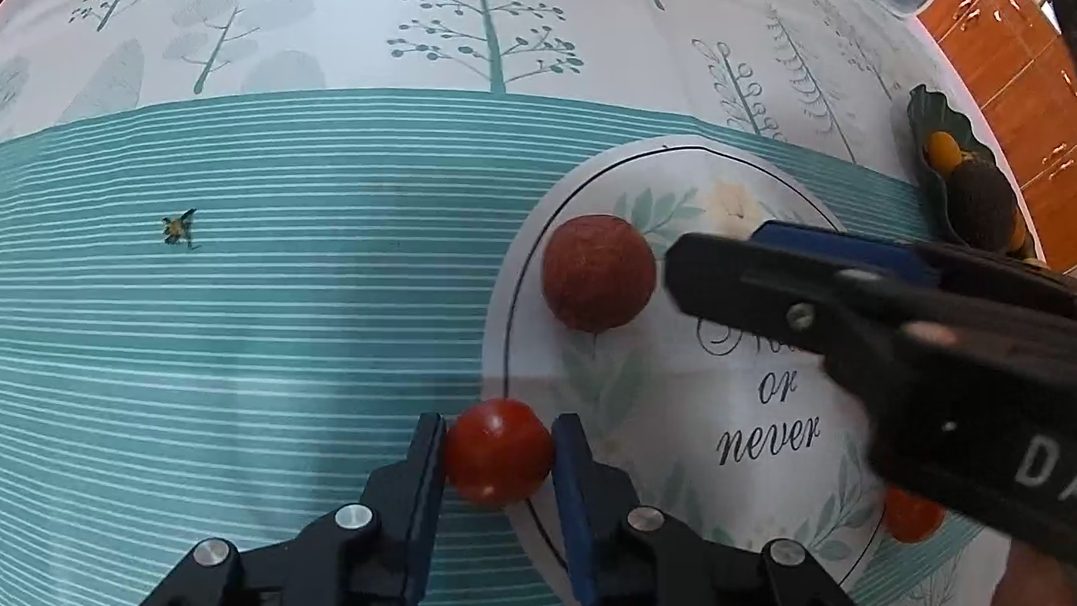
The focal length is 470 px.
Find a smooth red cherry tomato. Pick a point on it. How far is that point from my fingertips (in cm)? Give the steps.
Where the fingertips would meet: at (489, 433), depth ≈ 13.1 cm
Smooth red cherry tomato: at (500, 453), depth ≈ 10.8 cm
Ahead = object depth − fingertip depth = 10.8 − 13.1 = -2.3 cm
Right of the fingertips ≈ 0.2 cm
Down from the fingertips ≈ -0.1 cm
Total distance = √(ahead² + right² + down²) = √((-2.3)² + 0.2² + (-0.1)²) = 2.3 cm
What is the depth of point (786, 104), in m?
0.21
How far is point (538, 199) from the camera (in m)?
0.16
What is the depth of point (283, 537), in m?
0.11
